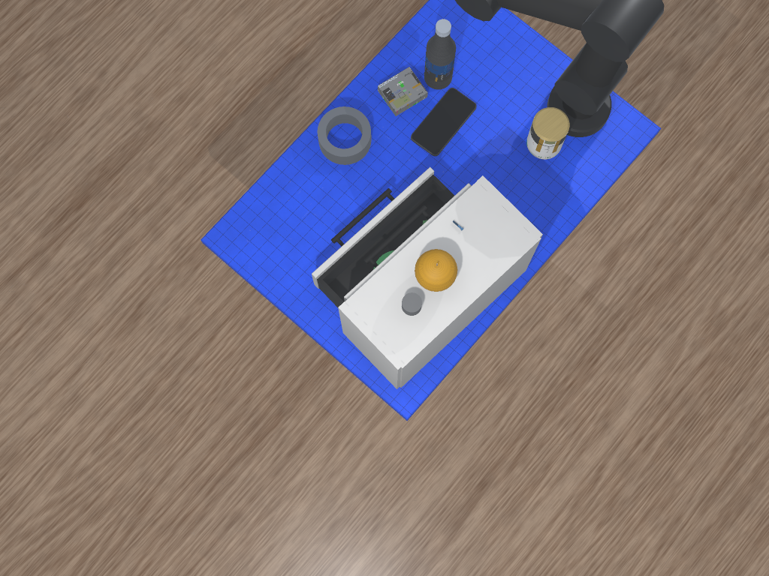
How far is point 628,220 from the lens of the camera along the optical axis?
10.306 feet

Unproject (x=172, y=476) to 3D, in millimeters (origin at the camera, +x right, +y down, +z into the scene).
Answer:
(-568, 506, 2974)

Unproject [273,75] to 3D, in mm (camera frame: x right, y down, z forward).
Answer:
(-324, -624, 3250)

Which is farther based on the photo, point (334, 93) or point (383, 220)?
point (334, 93)

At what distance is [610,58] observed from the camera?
1972mm

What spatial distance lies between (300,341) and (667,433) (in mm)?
1027

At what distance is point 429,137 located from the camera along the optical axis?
91.72 inches

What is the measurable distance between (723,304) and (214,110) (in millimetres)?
1549

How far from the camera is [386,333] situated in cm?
200.1

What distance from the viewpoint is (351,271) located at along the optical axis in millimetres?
2250

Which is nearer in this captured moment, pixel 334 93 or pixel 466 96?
pixel 466 96

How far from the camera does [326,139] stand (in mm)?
2287

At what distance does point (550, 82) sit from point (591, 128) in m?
0.15

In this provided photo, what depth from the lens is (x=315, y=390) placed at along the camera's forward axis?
9.935 feet

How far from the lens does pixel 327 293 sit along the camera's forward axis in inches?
86.87

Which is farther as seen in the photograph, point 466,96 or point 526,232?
point 466,96

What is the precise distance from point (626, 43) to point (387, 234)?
2.070 feet

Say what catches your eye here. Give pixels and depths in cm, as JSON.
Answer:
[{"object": "bottle", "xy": [440, 57], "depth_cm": 222.1}]
